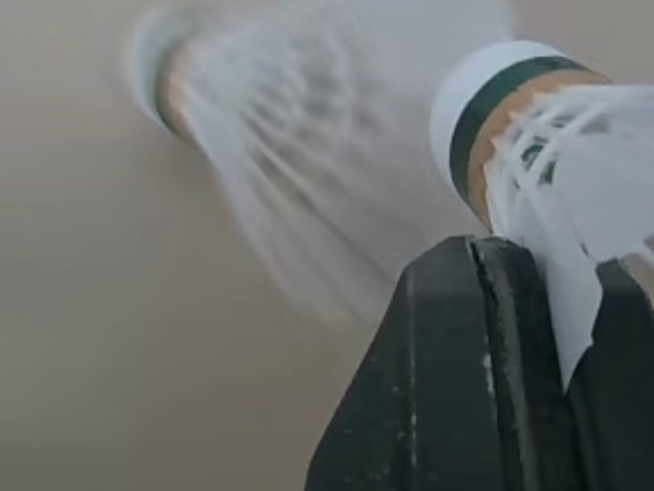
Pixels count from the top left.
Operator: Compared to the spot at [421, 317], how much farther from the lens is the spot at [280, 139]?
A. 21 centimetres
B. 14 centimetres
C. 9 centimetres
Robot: C
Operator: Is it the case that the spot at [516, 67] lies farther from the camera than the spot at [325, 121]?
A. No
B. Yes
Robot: A
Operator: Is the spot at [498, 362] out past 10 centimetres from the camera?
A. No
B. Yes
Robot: A
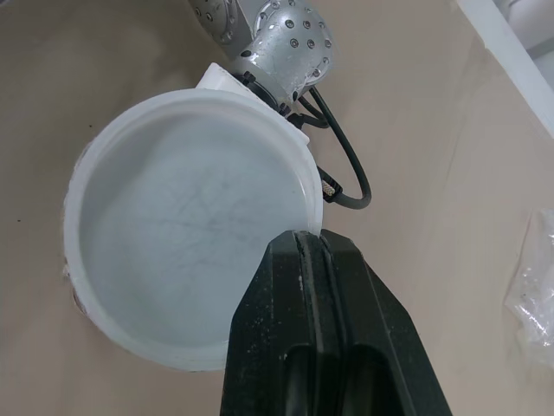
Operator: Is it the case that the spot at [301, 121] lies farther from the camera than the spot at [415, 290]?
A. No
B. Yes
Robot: A
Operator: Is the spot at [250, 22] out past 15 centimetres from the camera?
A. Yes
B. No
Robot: A
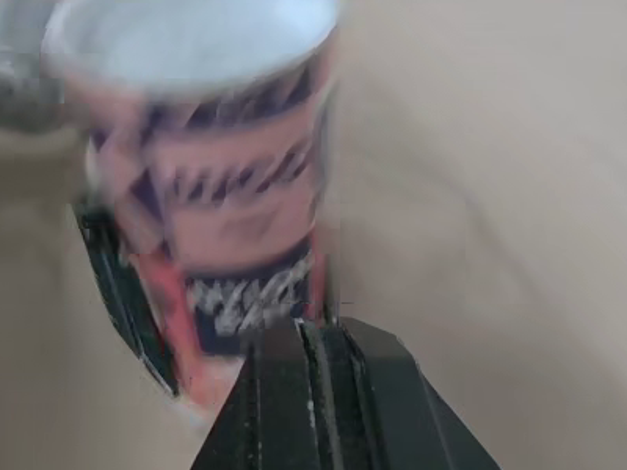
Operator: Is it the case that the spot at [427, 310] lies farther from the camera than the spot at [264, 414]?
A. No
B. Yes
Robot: B
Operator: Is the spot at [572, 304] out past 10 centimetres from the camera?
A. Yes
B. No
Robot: A
